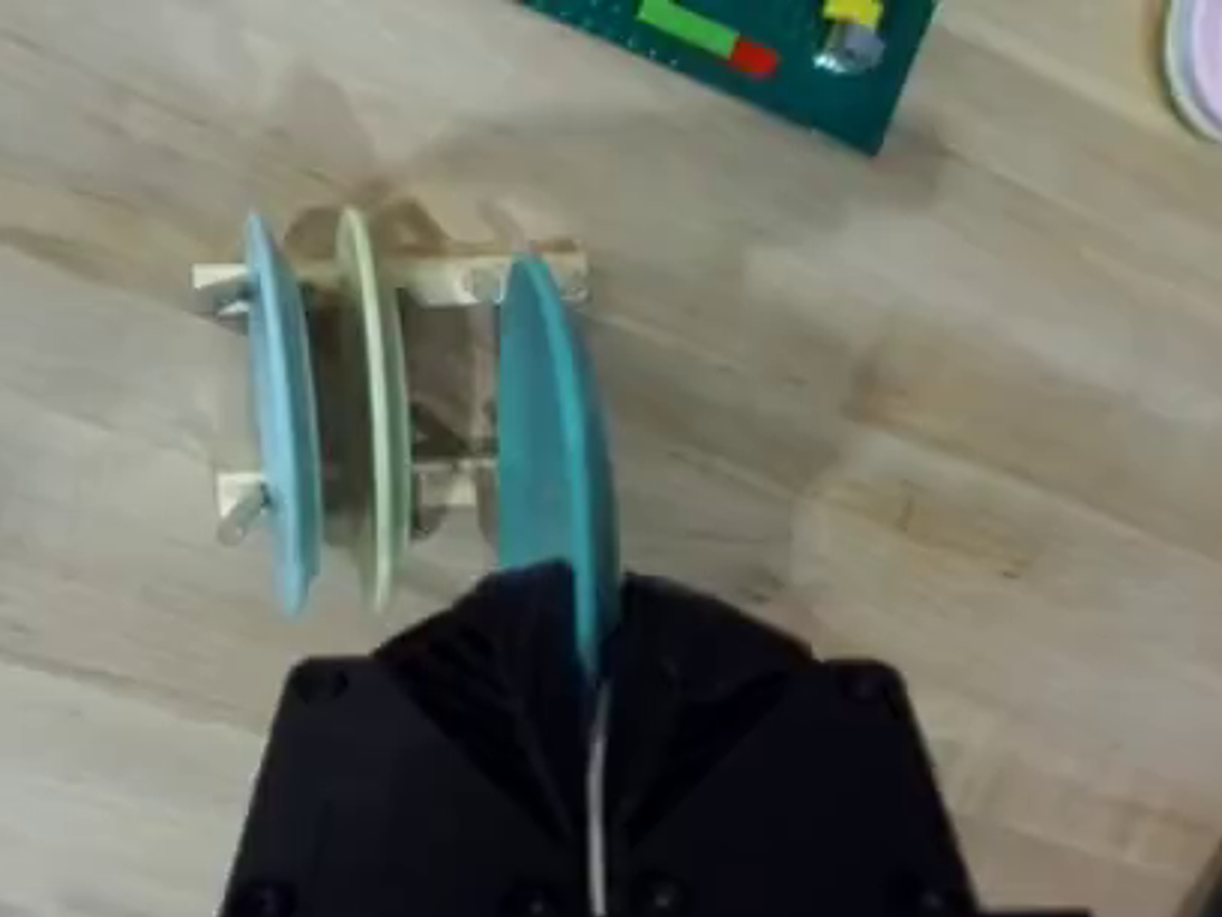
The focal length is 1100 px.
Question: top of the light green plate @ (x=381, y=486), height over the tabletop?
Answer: Approximately 12.1 cm

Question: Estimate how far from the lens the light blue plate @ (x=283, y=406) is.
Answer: Approximately 26.1 cm

